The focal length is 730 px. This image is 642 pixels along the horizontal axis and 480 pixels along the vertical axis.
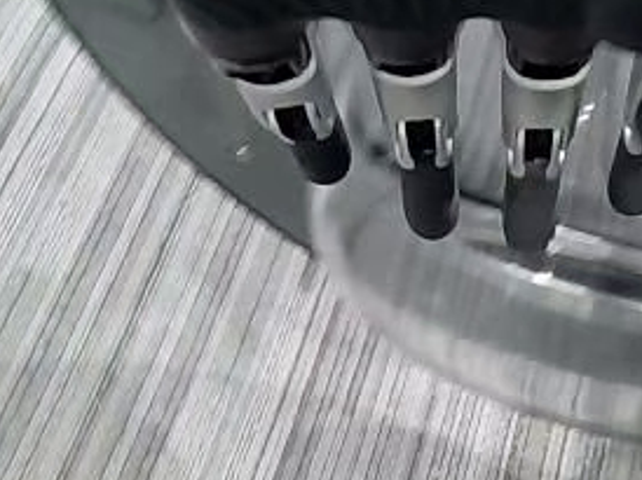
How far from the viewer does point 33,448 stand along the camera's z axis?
1.965 feet

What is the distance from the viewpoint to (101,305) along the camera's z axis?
636 millimetres

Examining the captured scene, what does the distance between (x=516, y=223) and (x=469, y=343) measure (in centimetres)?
6.7

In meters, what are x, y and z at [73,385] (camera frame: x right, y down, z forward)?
(-0.183, 0.114, 0.614)

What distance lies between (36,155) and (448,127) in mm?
584

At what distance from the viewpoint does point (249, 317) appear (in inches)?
24.59

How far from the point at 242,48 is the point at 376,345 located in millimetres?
508

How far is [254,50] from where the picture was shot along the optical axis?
123mm

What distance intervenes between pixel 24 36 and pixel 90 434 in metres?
0.36

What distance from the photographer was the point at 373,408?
1.940 feet

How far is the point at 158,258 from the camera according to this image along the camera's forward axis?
648mm

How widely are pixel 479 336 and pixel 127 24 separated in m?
0.15

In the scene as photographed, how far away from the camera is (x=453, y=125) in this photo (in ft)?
0.56

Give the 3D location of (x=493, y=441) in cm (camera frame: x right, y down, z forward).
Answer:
(13.8, 16.5, 57.6)

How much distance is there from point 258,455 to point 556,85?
1.619 ft

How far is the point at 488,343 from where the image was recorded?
240 mm

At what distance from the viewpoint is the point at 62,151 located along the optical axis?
693 millimetres

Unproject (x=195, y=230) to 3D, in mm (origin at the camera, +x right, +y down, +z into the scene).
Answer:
(-99, -5, 656)
